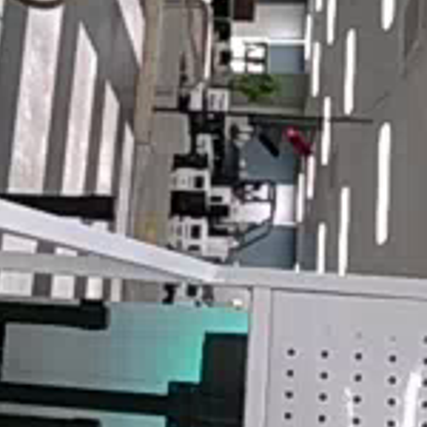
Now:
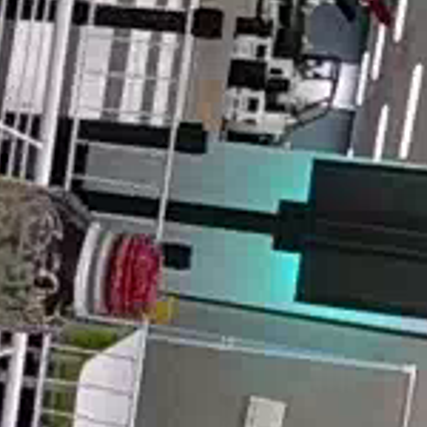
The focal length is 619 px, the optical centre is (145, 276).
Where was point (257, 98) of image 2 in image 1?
[200, 225]
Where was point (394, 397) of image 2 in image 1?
out of view
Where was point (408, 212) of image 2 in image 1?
hidden
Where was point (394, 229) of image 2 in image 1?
hidden
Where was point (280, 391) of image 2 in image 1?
out of view
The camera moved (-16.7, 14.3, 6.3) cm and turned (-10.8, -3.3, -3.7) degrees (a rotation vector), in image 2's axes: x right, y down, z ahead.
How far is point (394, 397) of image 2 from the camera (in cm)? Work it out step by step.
In image 1: out of view, so can't triangulate
Depth ~ 202.0 cm
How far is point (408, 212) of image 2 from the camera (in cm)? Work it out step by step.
In image 1: hidden, so can't triangulate
Depth ~ 137.3 cm
